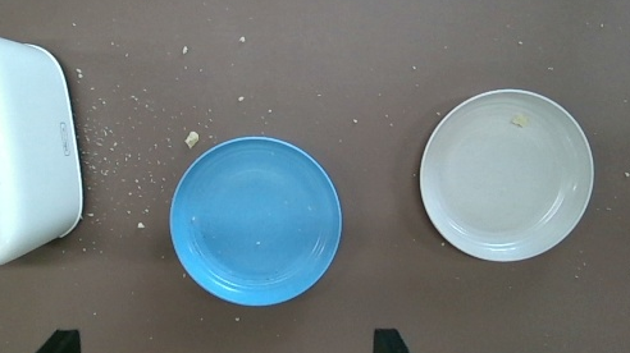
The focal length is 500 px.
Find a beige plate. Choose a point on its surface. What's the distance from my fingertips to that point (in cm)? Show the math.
Where the fingertips would meet: pixel (228, 340), depth ≈ 16.4 cm
Beige plate: pixel (505, 177), depth ≈ 56.5 cm
Forward = object depth - fingertip depth = 56.5 - 16.4 = 40.1 cm
Right of the fingertips ≈ 29.1 cm
Down from the fingertips ≈ -3.4 cm
Distance = √(forward² + right² + down²) = √(40.1² + 29.1² + (-3.4)²) = 49.7 cm
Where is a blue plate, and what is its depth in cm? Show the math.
Location: (256, 219)
Edge pixels: (169, 221), (342, 221)
Span in pixels = 342 - 169 = 173 px
Actual span ≈ 20.0 cm
Depth = focal length · actual span / span in pixels = 500 · 20.0 / 173 = 57.8 cm
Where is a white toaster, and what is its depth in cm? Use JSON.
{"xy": [26, 142], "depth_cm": 46.5}
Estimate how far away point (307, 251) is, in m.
0.585
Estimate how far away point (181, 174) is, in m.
0.593
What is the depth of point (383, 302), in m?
0.599
